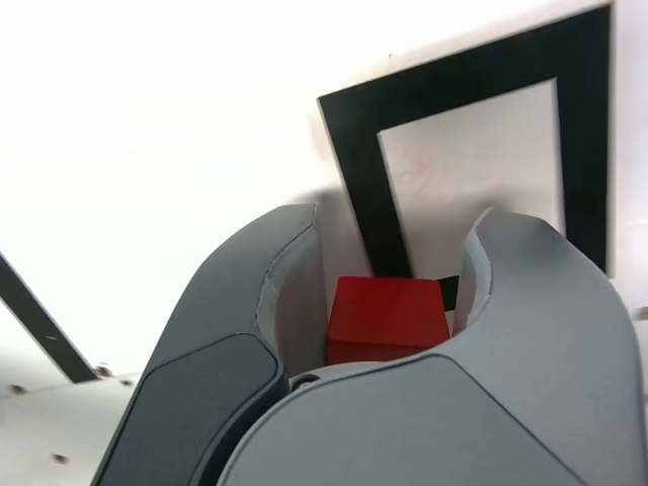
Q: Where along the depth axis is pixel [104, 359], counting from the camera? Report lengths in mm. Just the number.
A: 219
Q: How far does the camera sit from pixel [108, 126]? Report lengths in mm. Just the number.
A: 156
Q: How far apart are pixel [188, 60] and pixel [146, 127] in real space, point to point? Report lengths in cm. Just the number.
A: 3.2
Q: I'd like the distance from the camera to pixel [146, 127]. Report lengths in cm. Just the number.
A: 15.5
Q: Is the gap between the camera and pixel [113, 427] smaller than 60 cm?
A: yep
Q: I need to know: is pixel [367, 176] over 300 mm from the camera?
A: nope
